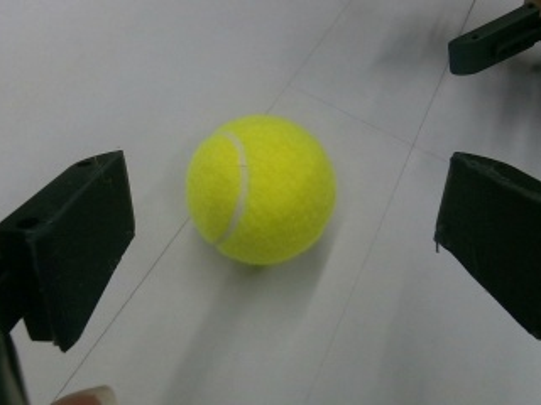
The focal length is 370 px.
Q1. Depth of the surface at 180,71 from the viewer in centimetres? Use a full sentence.
A1. The camera sees the surface at 180,71 at a depth of 24.4 cm.

Q2. What's the distance from my viewpoint to the surface at 415,137 in centimetres? Use a full sentence.
A2. From the viewpoint of this photo, the surface at 415,137 is 24.6 cm away.

Q3. Straight-line distance, the surface at 367,162 to the surface at 352,90 in centimetres? Use a full sentence.
A3. As the crow flies, the surface at 367,162 to the surface at 352,90 is 6.2 cm.

Q4. What's the depth to the surface at 367,162 in centimetres? Use a full sentence.
A4. The picture puts the surface at 367,162 at a depth of 22.9 cm.

Q5. What depth does the camera see the surface at 212,27 at in centimetres? Use a full sentence.
A5. The distance between the lens and the surface at 212,27 is 27.0 cm.

